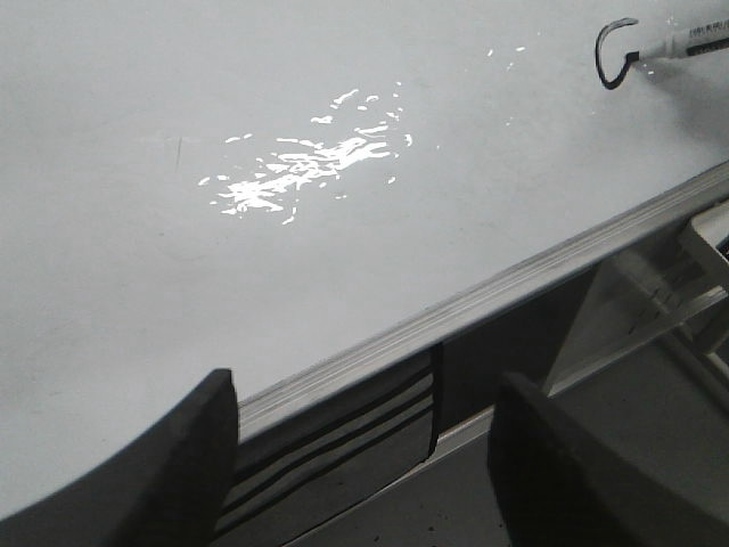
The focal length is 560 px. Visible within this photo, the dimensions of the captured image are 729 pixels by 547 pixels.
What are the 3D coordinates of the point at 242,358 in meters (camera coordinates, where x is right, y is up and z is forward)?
(-0.062, -0.054, 0.281)

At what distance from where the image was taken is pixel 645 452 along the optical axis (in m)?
1.064

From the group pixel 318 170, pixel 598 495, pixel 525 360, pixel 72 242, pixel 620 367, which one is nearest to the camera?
pixel 598 495

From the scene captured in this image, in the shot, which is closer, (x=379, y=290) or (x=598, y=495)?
(x=598, y=495)

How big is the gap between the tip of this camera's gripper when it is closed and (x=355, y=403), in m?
0.318

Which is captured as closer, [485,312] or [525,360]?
[485,312]

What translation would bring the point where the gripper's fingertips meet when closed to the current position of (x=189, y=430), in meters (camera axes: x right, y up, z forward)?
(-0.026, 0.006, -0.031)

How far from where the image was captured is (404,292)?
0.998 feet

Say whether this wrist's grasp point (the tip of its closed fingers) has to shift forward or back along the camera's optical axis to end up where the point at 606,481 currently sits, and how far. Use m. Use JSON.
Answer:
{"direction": "back", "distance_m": 0.041}

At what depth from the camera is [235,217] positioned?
269 millimetres

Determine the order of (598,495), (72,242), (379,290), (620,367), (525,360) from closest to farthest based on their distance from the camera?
(598,495) < (72,242) < (379,290) < (525,360) < (620,367)

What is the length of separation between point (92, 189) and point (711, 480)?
117.3cm

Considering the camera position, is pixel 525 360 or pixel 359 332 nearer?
pixel 359 332

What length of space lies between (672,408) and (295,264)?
1.089 meters

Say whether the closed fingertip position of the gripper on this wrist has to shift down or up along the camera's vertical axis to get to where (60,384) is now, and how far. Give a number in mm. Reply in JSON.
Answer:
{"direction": "down", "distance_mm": 28}

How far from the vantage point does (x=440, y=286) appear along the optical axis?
0.310 metres

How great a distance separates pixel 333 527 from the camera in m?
1.011

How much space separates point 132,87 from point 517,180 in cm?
20.0

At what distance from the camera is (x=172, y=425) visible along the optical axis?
8.7 centimetres

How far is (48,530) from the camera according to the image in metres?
0.061

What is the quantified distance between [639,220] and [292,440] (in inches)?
11.02

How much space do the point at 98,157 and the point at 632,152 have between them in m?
0.288

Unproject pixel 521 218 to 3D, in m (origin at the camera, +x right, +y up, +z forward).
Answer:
(0.088, 0.018, 0.318)

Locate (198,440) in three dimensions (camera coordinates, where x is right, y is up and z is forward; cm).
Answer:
(-2.6, -2.9, 8.8)

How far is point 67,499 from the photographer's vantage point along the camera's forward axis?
68mm

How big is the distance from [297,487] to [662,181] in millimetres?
367

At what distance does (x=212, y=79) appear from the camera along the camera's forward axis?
0.256m
